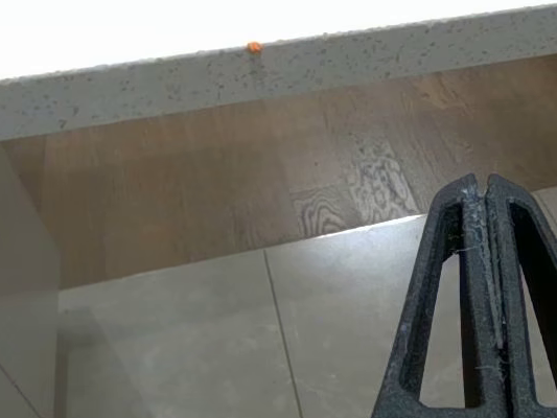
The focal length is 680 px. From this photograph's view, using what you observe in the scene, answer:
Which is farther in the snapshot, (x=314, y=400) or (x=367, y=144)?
(x=367, y=144)

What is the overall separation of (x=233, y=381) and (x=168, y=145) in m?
0.67

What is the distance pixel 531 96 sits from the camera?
1672 millimetres

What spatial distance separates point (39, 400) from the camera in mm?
1036

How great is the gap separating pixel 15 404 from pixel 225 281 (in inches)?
18.79

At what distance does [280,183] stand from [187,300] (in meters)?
0.35

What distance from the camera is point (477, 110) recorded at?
164.9 centimetres

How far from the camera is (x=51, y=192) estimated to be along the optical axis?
1.59m

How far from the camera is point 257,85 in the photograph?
37.7 cm

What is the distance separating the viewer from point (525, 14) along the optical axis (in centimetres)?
36.8

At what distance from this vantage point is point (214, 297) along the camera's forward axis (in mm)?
1327

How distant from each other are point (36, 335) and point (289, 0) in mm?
855

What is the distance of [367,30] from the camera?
1.183 feet

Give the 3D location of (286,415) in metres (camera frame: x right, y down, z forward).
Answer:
(0.016, 0.338, 1.127)

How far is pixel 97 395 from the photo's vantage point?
1.21m

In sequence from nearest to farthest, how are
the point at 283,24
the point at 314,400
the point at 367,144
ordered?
the point at 283,24, the point at 314,400, the point at 367,144

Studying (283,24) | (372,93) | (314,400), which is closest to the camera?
(283,24)

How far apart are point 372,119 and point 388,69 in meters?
1.29

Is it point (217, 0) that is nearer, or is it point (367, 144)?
point (217, 0)

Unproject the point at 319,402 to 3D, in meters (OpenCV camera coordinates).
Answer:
(0.070, 0.322, 1.134)

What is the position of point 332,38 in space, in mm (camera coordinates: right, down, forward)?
(29, -89, 361)

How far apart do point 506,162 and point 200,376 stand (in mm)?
821

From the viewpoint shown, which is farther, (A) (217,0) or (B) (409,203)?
(B) (409,203)
